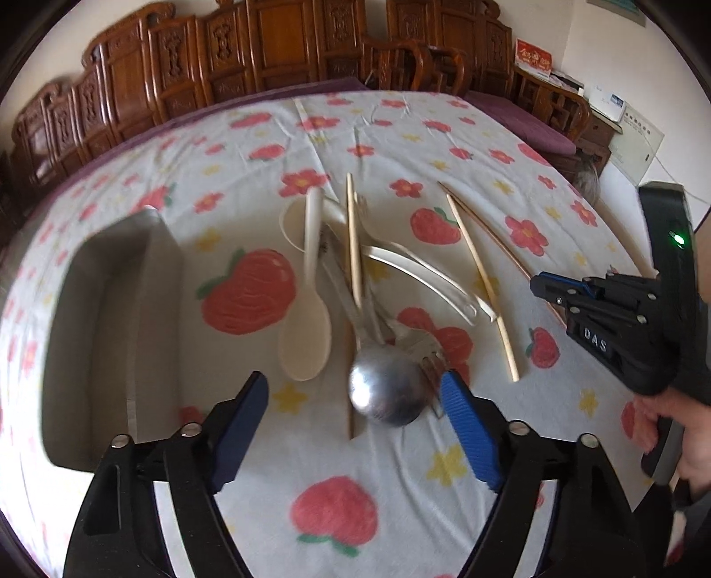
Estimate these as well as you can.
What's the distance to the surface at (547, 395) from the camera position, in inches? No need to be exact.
Somewhere near 6 in.
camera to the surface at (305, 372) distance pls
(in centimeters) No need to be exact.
Close to 17 cm.
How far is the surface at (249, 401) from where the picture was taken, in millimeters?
89 mm or so.
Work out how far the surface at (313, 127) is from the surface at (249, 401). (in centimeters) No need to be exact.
Around 40 cm.
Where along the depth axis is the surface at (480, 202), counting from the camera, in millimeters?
Approximately 260 mm.
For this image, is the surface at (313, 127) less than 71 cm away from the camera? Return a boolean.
true
